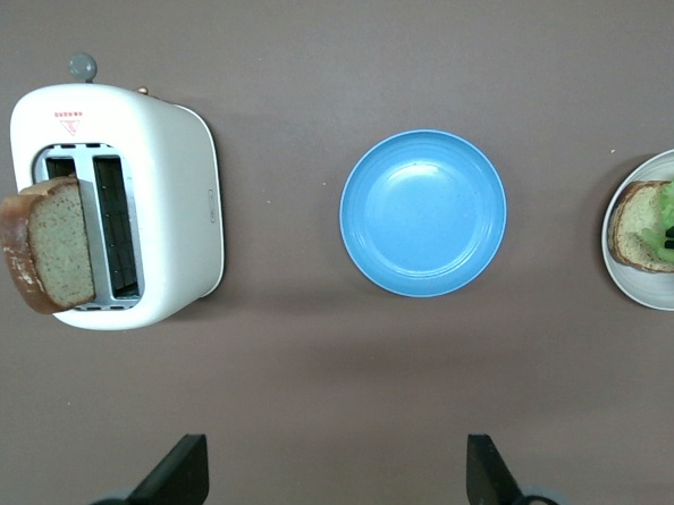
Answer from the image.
Is the bread slice at [41, 220] at a larger or smaller distance from the camera than the blue plate at [422, 203]? Say farther or closer. -> closer
If the gripper's fingertips can go 26 centimetres, is the toaster at [140, 153] close enough to reach in a straight line? Answer yes or no. -> No
I'm trying to figure out the layout here. Is the blue plate at [422, 203] on the left or the right of the bread slice at [41, 220] in the photo? -> right
